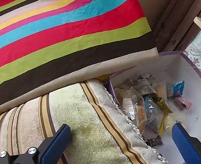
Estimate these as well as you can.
nearer of the box at [196, 85] and the green striped sofa cushion at [90, 136]	the green striped sofa cushion
the bright striped pillow at [46, 24] depth value	10.6 inches
pixel [141, 148] depth from viewpoint	4.4 inches
pixel [200, 90] depth estimate	12.4 inches
